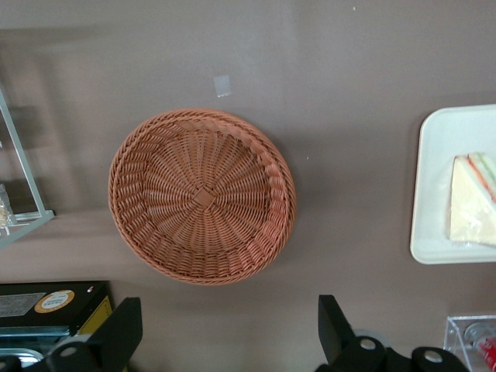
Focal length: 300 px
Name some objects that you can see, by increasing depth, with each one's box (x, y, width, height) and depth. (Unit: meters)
1. clear plastic package: [0, 184, 16, 44]; 0.452 m
2. white tray: [411, 105, 85, 159]; 0.463 m
3. clear tape piece: [214, 74, 18, 24]; 0.465 m
4. black box: [0, 281, 112, 79]; 0.499 m
5. brown wicker basket: [109, 108, 187, 177]; 0.508 m
6. white metal rack: [0, 90, 54, 159]; 0.547 m
7. clear acrylic container: [444, 315, 52, 57]; 0.583 m

